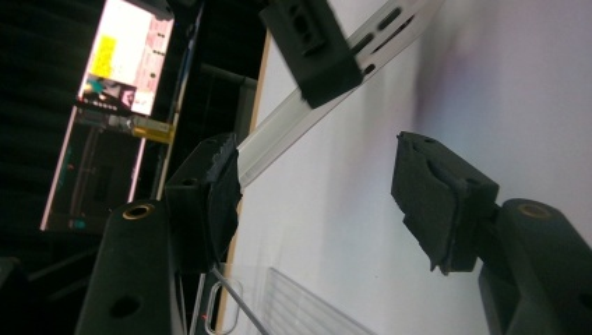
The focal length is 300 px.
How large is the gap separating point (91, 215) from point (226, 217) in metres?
1.64

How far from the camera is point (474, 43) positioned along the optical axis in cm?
16.9

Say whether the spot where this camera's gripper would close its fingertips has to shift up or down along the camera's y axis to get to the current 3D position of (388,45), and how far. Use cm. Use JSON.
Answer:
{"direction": "up", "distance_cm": 5.2}

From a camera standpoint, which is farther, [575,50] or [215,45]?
[215,45]

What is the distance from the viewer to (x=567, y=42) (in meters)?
0.13

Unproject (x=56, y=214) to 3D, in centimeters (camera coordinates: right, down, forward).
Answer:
(-109.4, 21.4, 137.4)

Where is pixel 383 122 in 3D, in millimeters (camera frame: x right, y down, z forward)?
(65, -34, 224)

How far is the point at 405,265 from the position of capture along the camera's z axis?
0.18m

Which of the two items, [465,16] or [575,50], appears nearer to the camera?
[575,50]

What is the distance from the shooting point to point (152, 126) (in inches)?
49.93

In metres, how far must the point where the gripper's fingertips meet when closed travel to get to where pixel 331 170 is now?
0.16

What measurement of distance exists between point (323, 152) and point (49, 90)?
2.15 meters

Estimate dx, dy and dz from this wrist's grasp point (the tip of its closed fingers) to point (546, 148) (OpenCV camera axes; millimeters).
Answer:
(96, -10, 16)

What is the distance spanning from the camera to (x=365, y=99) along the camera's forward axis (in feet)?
0.82

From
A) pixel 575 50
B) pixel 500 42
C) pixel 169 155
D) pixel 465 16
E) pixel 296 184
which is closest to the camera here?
pixel 575 50

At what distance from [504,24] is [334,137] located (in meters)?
0.15

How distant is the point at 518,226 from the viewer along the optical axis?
0.06 metres

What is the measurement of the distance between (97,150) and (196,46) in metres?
0.74

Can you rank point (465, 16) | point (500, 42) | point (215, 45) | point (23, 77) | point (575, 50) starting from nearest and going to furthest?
point (575, 50) → point (500, 42) → point (465, 16) → point (23, 77) → point (215, 45)

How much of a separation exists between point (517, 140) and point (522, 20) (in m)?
0.06

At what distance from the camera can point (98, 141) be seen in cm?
148.5

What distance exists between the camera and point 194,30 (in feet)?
4.58

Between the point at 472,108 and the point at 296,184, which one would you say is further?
the point at 296,184

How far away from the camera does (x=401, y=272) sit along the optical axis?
181 millimetres

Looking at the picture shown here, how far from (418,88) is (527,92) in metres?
0.07

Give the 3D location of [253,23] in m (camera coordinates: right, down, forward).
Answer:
(-0.324, -1.110, 2.318)

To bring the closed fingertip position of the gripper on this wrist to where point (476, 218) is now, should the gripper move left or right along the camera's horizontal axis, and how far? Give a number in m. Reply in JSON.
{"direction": "right", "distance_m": 0.035}
